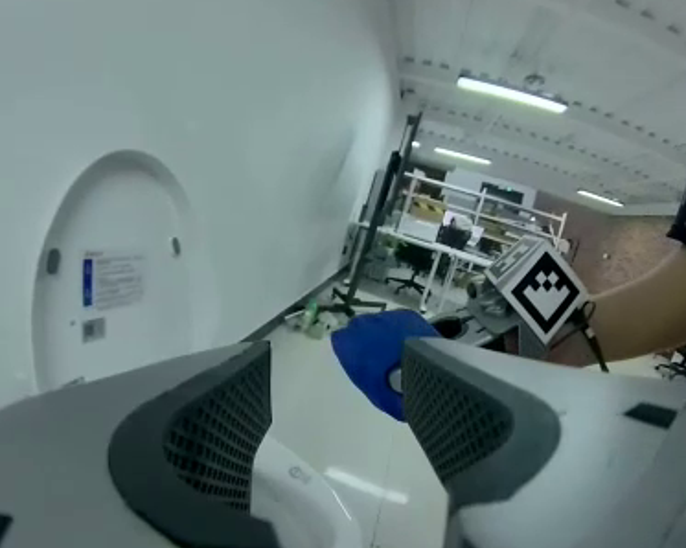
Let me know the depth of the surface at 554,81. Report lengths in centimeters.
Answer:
246.7 cm
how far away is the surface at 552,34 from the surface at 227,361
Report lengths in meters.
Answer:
3.505 m
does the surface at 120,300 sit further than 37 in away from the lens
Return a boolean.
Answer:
False
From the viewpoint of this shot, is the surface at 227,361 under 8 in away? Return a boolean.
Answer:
True
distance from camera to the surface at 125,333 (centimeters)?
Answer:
49.8 cm
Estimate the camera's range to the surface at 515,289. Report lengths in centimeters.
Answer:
21.6 cm
